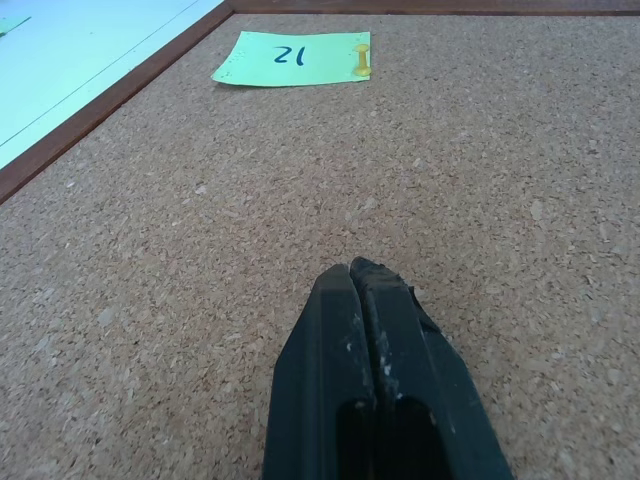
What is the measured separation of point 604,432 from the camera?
0.077m

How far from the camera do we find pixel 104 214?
5.52 inches

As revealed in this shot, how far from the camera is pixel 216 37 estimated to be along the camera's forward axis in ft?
0.769

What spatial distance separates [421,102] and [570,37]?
0.280ft

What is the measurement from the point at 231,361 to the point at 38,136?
190 mm

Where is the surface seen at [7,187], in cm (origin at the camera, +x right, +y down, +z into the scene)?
(-12.7, -2.3, 15.7)

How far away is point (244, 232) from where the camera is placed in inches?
4.92

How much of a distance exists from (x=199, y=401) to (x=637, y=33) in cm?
23.0

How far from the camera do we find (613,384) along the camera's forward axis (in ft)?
0.272

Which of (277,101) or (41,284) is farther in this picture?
(277,101)

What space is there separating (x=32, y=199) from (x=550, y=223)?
7.25 inches

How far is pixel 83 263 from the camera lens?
12.6 cm

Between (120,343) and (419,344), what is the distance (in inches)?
3.18

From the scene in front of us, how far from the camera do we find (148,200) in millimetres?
142

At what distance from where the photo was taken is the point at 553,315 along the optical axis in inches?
3.71

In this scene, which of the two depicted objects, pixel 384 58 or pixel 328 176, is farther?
pixel 384 58

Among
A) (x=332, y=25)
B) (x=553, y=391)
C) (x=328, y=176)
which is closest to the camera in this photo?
(x=553, y=391)

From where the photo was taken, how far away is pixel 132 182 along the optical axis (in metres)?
0.150

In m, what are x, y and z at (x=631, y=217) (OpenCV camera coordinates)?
(0.088, -0.007, 0.110)

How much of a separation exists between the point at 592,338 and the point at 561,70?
4.91 inches

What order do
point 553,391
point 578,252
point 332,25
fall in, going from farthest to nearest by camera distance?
1. point 332,25
2. point 578,252
3. point 553,391

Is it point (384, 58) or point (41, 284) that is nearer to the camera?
point (41, 284)

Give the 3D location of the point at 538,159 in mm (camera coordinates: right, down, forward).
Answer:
(73, -28, 129)
